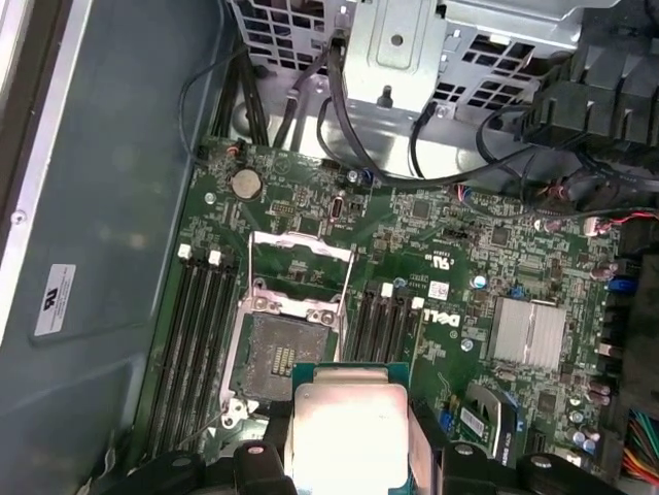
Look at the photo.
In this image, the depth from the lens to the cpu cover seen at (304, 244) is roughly 28.4 cm.
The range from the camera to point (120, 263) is 21.9 cm.
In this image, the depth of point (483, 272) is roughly 28.3 cm.
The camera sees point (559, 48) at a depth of 21.7 cm.
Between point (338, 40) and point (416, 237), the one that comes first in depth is point (338, 40).
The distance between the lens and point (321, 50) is 26.7 cm.
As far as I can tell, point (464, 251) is 28.5 cm from the camera.
